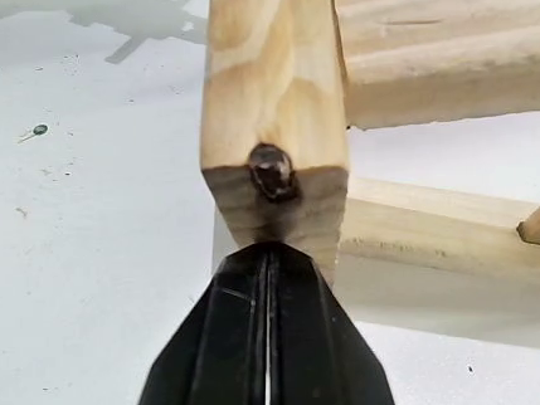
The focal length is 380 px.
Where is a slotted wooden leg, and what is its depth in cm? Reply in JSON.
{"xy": [272, 117], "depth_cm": 7.6}
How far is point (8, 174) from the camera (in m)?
0.247
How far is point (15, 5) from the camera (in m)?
0.359
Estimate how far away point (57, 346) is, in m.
0.186
